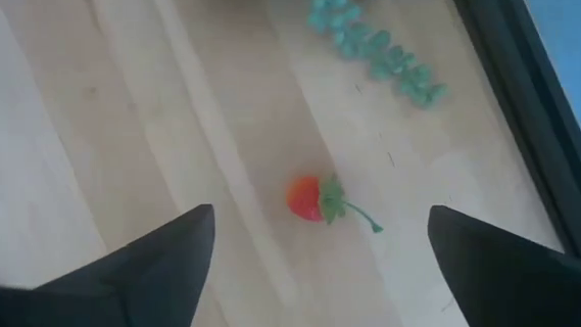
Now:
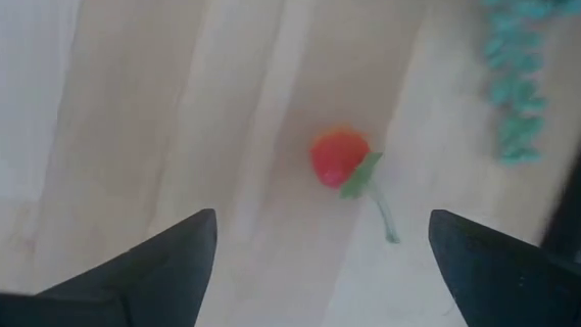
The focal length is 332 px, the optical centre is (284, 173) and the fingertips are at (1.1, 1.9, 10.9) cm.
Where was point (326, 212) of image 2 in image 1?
[332, 240]
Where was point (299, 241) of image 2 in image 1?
[332, 272]
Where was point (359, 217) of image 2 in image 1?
[359, 227]
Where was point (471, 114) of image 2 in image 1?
[374, 99]
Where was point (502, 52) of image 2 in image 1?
[358, 45]
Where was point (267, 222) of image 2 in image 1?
[300, 274]
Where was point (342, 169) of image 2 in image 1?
[314, 205]
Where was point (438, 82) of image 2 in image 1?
[334, 97]
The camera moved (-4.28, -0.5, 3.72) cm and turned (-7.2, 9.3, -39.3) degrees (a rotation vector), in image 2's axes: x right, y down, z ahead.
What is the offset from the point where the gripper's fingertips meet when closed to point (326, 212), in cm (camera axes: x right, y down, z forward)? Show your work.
Match in image 1: (332, 240)
Lens distortion: small
With the camera's turn undone = (332, 240) rotated by (7.2, -9.3, 39.3) degrees = (243, 198)
Disparity in x = 243 − 326 = -83 px
Pixels from centre = 243 − 284 = -41 px
Depth = (focal length × move right − pixels from centre × move ahead) ÷ disparity = (332 × (-4.28) − (-41) × 3.72) ÷ (-83) = (-1420.96 − (-152.52)) ÷ (-83) = -1268.44 ÷ (-83) = 15.3 cm
Right of the camera = (x − centre x) × depth ÷ focal length = (326 − 284) × 15.3 ÷ 332 = 1.9 cm
Down from the camera = (y − centre y) × depth ÷ focal length = (212 − 173) × 15.3 ÷ 332 = 1.8 cm
From the fingertips = (right, down, depth) − fingertips = (1.9, 1.8, 15.3) − (1.1, 1.9, 10.9) = (0.8, -0.1, 4.4) cm
Between the fingers? no
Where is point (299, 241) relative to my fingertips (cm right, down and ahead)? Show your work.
Match in image 1: (332, 272)
Lens distortion: small
With the camera's turn undone = (332, 272) rotated by (7.2, -9.3, 39.3) degrees = (223, 221)
Disparity in x = 223 − 299 = -76 px
Pixels from centre = 223 − 284 = -61 px
Depth = (focal length × move right − pixels from centre × move ahead) ÷ disparity = (332 × (-4.28) − (-61) × 3.72) ÷ (-76) = (-1420.96 − (-226.92)) ÷ (-76) = -1194.04 ÷ (-76) = 15.7 cm
Right of the camera = (x − centre x) × depth ÷ focal length = (299 − 284) × 15.7 ÷ 332 = 0.7 cm
Down from the camera = (y − centre y) × depth ÷ focal length = (241 − 173) × 15.7 ÷ 332 = 3.2 cm
From the fingertips = (right, down, depth) − fingertips = (0.7, 3.2, 15.7) − (1.1, 1.9, 10.9) = (-0.4, 1.3, 4.8) cm
Between the fingers? no
